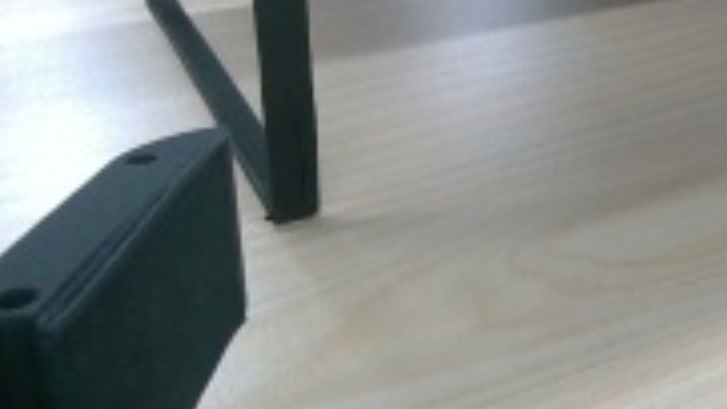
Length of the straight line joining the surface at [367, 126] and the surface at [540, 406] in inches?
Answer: 6.5 inches
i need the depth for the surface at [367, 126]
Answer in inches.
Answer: 14.1 inches
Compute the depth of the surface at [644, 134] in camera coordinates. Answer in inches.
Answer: 13.4 inches
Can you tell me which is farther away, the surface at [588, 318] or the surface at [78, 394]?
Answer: The surface at [588, 318]
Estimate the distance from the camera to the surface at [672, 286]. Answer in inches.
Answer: 10.1 inches
